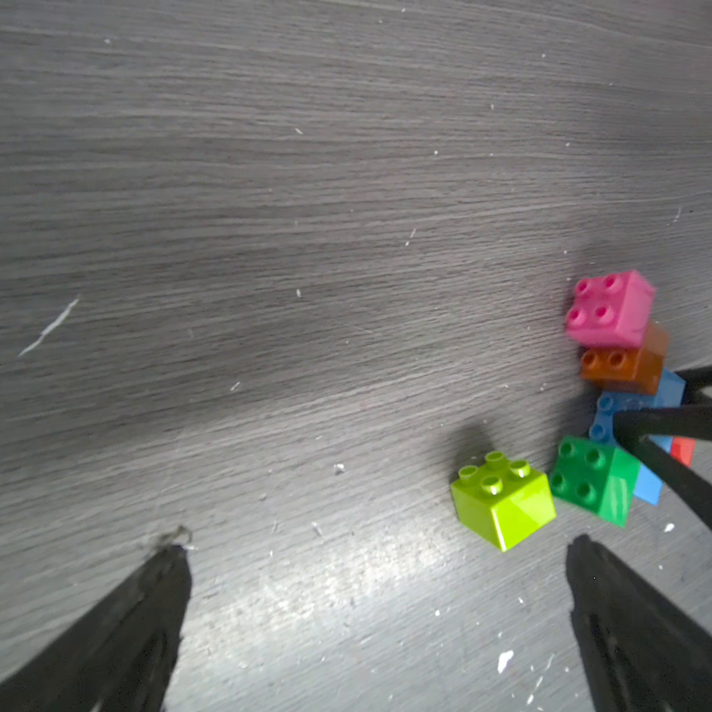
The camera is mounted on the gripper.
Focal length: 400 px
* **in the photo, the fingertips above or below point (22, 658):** Above.
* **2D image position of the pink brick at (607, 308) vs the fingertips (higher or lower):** Higher.
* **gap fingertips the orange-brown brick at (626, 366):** 169 millimeters.
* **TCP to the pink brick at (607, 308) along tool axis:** 121 millimeters.
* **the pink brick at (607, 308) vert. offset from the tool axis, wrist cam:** Up: 13 millimeters.
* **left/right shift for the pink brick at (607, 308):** Right: 115 millimeters.
